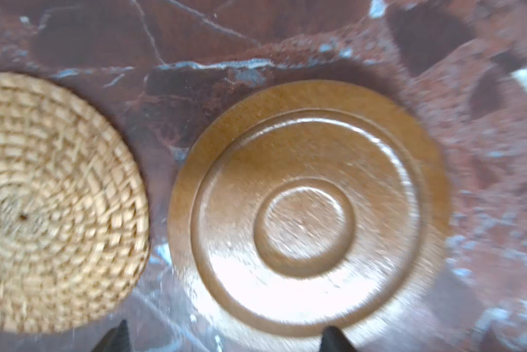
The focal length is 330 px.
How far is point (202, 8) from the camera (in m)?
0.12
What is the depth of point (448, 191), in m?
0.12
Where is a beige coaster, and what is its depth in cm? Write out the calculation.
Location: (16, 199)
Opposite edges: (17, 74), (17, 331)
Apparent span = 331 − 74 = 257 px
Actual span ≈ 10.6 cm
Depth = focal length × actual span ÷ apparent span = 330 × 10.6 ÷ 257 = 13.6 cm
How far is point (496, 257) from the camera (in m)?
0.14
